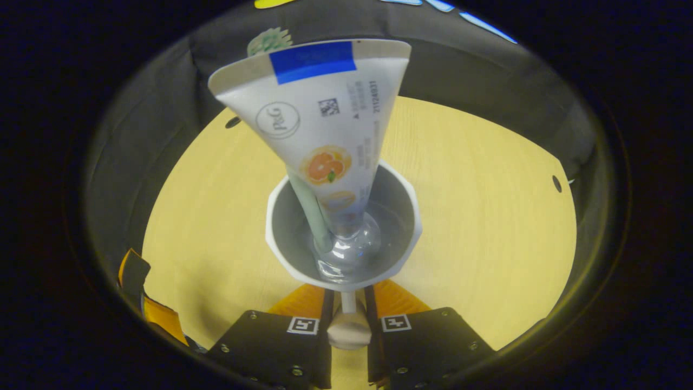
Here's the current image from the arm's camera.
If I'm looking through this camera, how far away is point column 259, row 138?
It's about 10 inches away.
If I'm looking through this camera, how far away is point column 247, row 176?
It's about 8 inches away.
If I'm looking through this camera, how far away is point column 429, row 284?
It's about 5 inches away.
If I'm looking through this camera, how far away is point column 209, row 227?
It's about 7 inches away.
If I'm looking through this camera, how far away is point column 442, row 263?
It's about 6 inches away.
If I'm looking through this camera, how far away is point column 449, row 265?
It's about 6 inches away.
